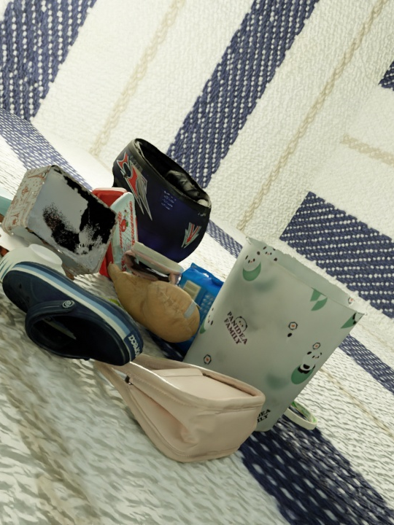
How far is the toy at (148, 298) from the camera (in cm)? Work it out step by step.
Endpoints: (107, 269), (198, 330)
Real size ≈ 18.8 cm
Apparent size = √((198 - 107)² + (330 - 269)²) = 110 px
Focal length ≈ 670 px
Depth = focal length × real size / apparent size = 670 × 18.8 / 110 = 114.5 cm
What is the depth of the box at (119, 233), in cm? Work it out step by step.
Endpoints: (99, 187), (107, 278)
Real size ≈ 17.7 cm
Apparent size = √((107 - 99)² + (278 - 187)²) = 91 px
Depth = focal length × real size / apparent size = 670 × 17.7 / 91 = 130.3 cm
